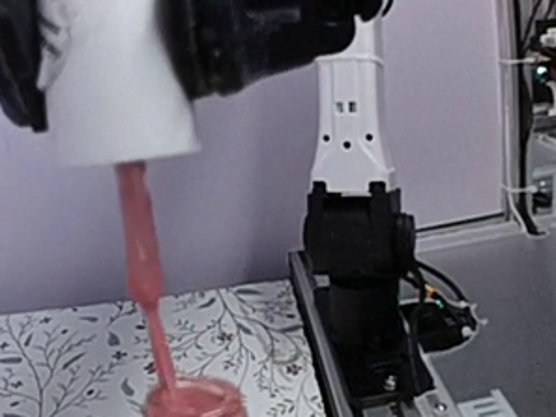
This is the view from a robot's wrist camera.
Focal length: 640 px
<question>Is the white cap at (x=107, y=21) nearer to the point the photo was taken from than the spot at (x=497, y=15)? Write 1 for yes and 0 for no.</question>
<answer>1</answer>
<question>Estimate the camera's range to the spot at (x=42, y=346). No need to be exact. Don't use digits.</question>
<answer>sixty-two centimetres</answer>
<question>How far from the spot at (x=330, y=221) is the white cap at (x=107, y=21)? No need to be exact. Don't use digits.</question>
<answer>forty-four centimetres</answer>
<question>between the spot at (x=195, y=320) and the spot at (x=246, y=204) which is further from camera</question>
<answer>the spot at (x=246, y=204)</answer>
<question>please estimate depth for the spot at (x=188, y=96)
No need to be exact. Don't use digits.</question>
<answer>seven centimetres</answer>
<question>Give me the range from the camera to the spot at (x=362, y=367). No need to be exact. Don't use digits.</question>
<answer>fifty-one centimetres</answer>
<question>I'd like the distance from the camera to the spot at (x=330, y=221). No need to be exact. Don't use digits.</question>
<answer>forty-nine centimetres</answer>
